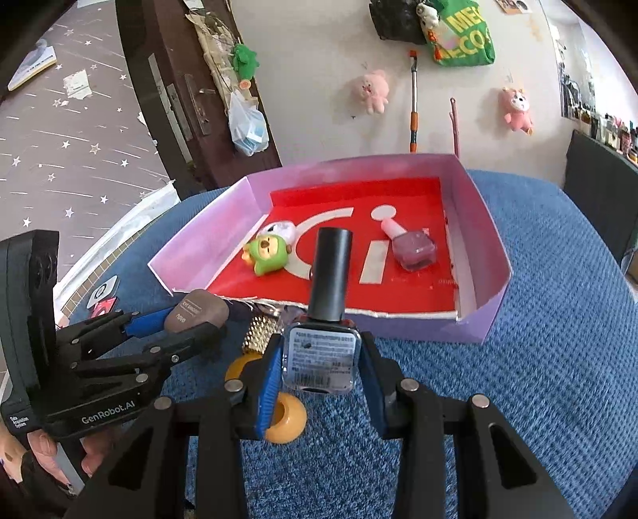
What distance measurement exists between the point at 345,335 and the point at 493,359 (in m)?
0.118

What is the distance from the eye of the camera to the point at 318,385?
0.341 ft

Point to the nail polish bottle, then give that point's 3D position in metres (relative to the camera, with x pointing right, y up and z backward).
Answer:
(321, 357), at (0.001, -0.036, -0.105)

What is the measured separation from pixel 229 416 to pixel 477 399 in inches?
3.15

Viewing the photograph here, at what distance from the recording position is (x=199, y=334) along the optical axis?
0.470ft

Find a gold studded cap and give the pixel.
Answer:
(261, 333)

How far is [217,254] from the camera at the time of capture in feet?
1.049

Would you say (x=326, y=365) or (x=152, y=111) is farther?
(x=152, y=111)

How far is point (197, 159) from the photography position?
71.9 cm

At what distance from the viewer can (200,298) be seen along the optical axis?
170 mm

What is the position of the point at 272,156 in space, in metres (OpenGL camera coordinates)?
(-0.292, 0.738, -1.349)

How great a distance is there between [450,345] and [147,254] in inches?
21.46

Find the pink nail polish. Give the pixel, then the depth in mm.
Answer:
(410, 247), 209 mm

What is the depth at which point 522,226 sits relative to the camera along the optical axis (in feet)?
0.716

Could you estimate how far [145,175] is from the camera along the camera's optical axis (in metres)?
0.633

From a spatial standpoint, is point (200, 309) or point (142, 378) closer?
point (142, 378)

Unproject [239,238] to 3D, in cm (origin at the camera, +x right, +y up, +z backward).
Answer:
(-11.9, 5.8, -34.7)

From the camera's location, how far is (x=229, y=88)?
2.504 feet

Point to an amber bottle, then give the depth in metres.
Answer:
(285, 419), 0.130 metres

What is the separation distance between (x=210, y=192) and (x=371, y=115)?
0.973 meters

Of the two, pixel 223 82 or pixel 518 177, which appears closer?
pixel 518 177
